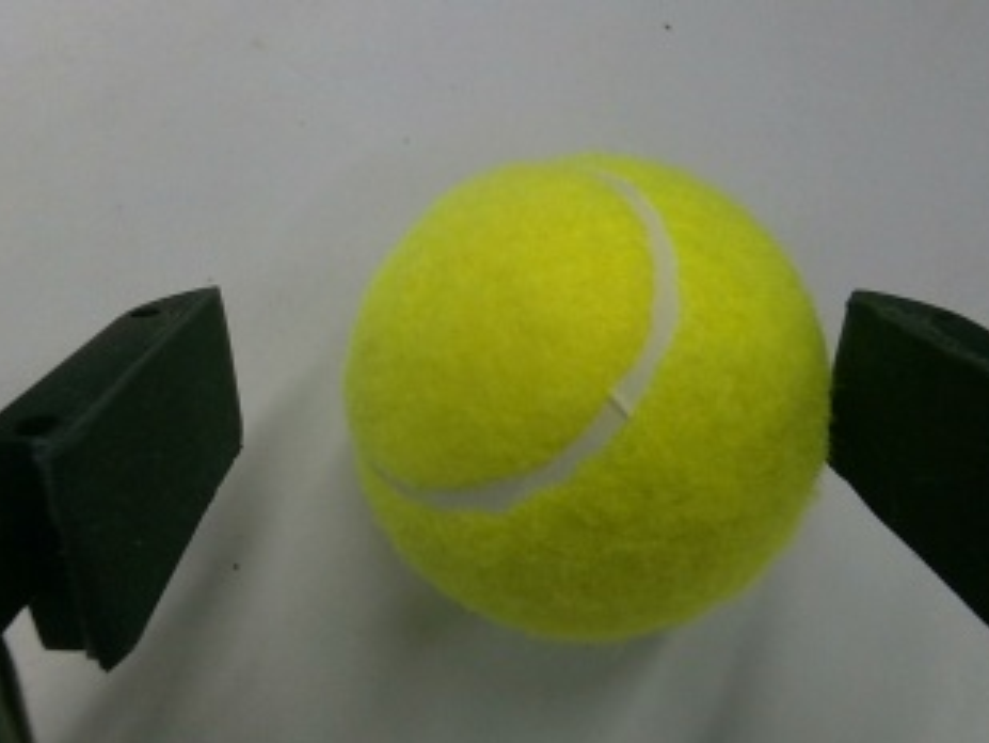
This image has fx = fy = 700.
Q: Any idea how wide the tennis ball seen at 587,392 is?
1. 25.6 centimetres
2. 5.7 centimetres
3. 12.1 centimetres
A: 2
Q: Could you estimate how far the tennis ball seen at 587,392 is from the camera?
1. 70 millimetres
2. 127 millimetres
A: 1
